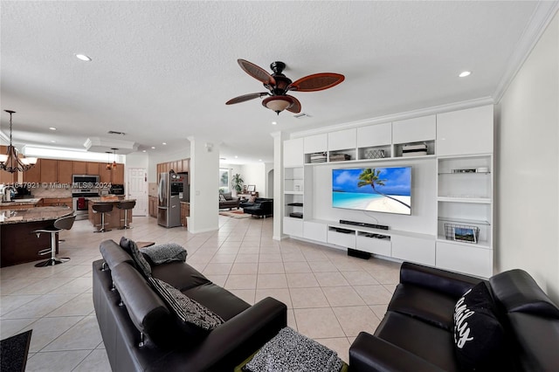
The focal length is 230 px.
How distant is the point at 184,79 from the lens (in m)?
2.55

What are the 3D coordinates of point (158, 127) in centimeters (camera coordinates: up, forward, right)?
(122, 467, -251)

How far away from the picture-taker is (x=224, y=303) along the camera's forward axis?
1793mm

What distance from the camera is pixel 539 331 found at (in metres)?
0.97

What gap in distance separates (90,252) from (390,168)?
18.7 ft

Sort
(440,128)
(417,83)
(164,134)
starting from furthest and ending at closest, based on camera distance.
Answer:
(164,134)
(440,128)
(417,83)

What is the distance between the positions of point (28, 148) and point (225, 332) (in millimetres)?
9971

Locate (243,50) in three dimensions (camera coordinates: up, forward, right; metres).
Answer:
(1.20, 2.00, -0.32)

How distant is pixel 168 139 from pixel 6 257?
3605 millimetres

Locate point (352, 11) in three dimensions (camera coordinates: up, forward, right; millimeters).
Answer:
(1208, 1563, 505)

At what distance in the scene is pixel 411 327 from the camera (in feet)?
4.81

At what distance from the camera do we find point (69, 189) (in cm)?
779

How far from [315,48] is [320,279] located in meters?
2.82

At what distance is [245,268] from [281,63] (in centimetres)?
291

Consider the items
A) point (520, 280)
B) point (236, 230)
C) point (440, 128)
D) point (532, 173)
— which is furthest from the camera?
point (236, 230)

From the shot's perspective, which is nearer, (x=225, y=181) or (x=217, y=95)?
(x=217, y=95)

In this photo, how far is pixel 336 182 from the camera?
14.7 ft

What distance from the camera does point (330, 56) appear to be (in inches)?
82.2

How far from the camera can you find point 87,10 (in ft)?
5.09

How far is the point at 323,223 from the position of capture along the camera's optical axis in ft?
14.7

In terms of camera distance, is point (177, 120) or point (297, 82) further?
point (177, 120)

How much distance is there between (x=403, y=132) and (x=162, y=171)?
7.96m

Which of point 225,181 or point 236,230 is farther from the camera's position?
point 225,181
